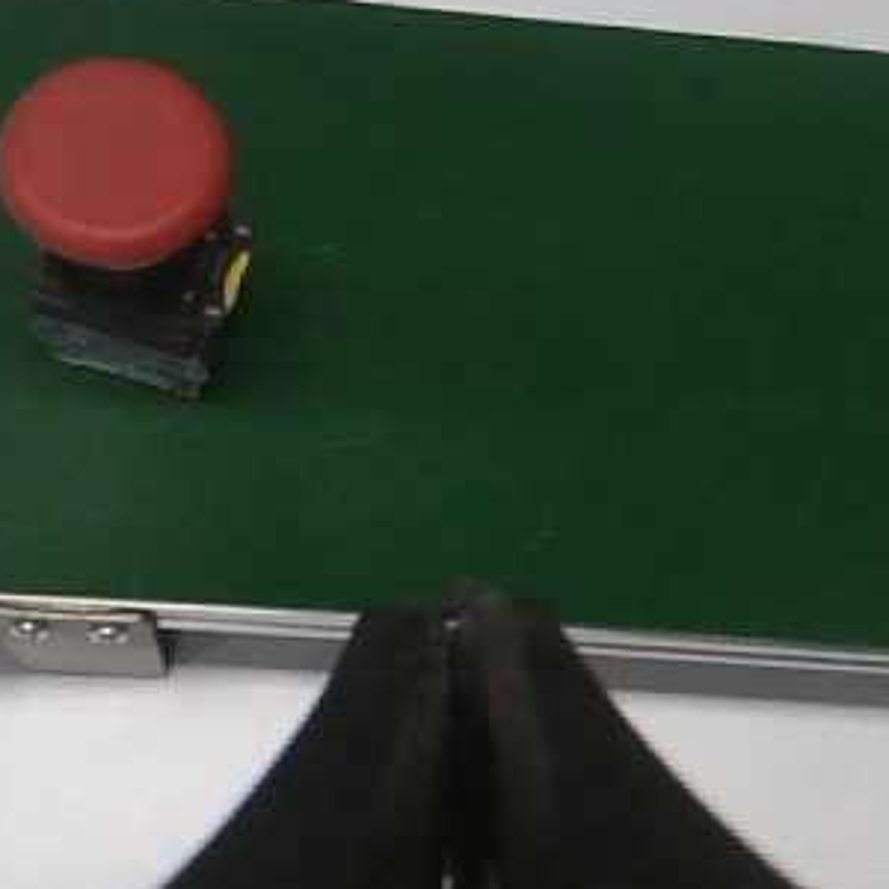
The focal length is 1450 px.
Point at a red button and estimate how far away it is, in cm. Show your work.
Position in the image: (117, 149)
Endpoints: (112, 57), (112, 265)
Apparent size = 265 − 57 = 208 px
Real size ≈ 3.6 cm
Depth = focal length × real size ÷ apparent size = 1450 × 3.6 ÷ 208 = 25.1 cm
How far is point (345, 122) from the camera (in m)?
0.332
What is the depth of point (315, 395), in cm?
30.8
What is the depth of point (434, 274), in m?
0.321
